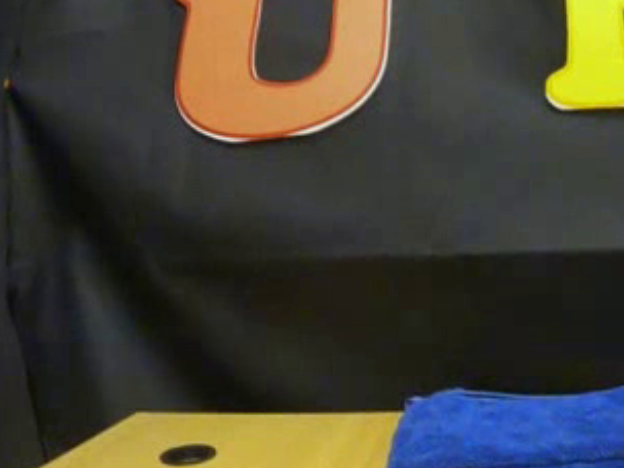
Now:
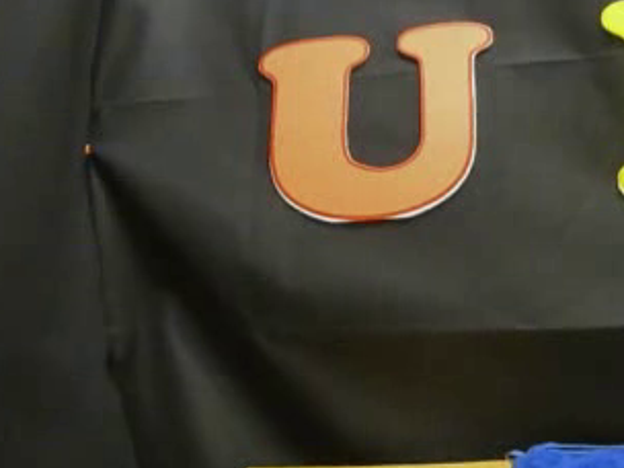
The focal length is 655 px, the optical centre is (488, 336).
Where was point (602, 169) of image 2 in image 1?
[529, 78]
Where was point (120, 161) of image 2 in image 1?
[35, 93]
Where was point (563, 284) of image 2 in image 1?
[478, 205]
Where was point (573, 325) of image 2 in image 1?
[489, 251]
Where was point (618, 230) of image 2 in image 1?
[546, 146]
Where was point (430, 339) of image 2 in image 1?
[328, 269]
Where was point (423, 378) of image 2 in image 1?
[322, 314]
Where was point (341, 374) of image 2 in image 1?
[236, 310]
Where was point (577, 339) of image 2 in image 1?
[494, 268]
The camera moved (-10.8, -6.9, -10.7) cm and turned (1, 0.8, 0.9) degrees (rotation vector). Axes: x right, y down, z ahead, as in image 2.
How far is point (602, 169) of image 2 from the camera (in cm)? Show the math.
In image 1: (529, 78)
Lens distortion: too large to triangulate
Depth ≈ 74.6 cm
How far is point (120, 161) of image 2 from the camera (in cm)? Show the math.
In image 1: (35, 93)
Lens distortion: too large to triangulate
Depth ≈ 76.2 cm
